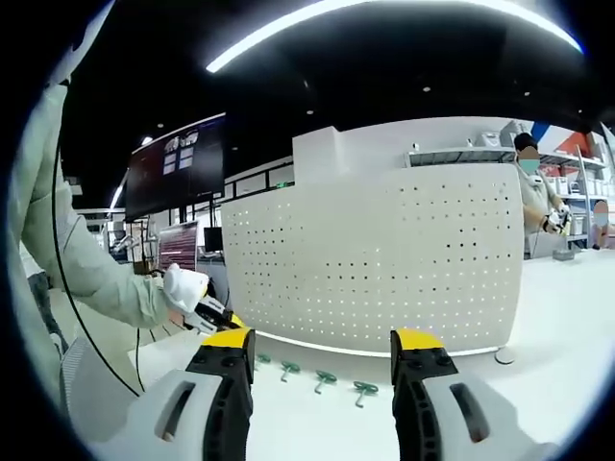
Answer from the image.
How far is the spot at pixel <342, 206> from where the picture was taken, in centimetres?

37.7 centimetres.

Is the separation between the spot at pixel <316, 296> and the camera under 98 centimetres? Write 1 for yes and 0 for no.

1

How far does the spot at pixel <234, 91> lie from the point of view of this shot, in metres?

1.948 metres.

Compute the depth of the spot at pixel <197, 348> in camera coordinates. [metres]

0.398 metres.

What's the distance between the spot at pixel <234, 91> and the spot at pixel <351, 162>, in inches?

76.4 inches.

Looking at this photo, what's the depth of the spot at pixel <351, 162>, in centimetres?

284.8 centimetres.

